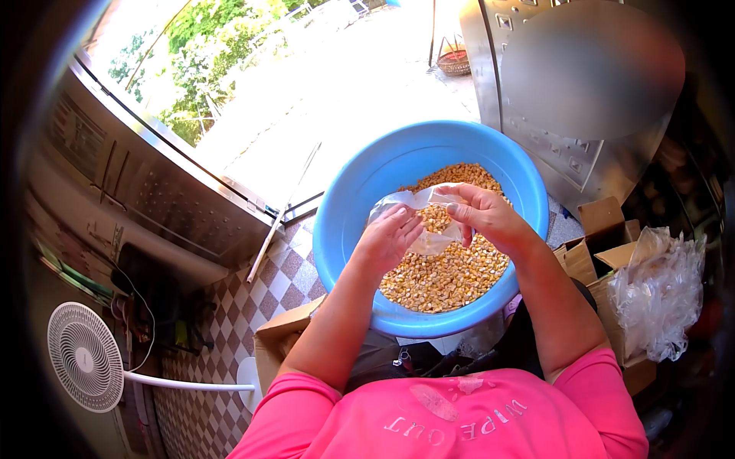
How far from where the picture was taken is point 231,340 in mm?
1142

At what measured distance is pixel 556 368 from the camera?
0.223 metres

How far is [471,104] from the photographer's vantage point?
1396 mm

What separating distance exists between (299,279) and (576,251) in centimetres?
114.0

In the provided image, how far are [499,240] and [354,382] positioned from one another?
0.304 m

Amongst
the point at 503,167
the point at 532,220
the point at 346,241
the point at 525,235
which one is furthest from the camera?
the point at 346,241

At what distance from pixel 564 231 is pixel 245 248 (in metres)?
1.712

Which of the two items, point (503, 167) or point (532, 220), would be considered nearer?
point (532, 220)

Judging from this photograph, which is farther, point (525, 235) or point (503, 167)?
point (503, 167)

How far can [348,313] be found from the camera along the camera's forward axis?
325 mm

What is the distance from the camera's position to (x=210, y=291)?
139.2 cm

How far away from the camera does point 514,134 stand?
0.717m

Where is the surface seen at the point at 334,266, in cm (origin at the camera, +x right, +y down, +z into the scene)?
(-9.0, 6.1, 45.8)

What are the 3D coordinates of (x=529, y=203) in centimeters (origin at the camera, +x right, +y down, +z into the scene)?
(26.8, -5.8, 36.1)

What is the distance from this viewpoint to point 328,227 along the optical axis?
0.498m

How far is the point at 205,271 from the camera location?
1330 millimetres

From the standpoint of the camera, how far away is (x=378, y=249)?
0.363 metres

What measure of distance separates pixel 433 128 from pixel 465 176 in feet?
0.458

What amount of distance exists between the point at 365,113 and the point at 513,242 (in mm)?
2048

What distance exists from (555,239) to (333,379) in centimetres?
85.5

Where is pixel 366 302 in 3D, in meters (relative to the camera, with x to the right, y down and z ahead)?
(-0.023, 0.103, 0.350)

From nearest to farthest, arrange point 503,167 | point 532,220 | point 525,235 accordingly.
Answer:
point 525,235 < point 532,220 < point 503,167

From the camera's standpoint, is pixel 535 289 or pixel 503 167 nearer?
pixel 535 289
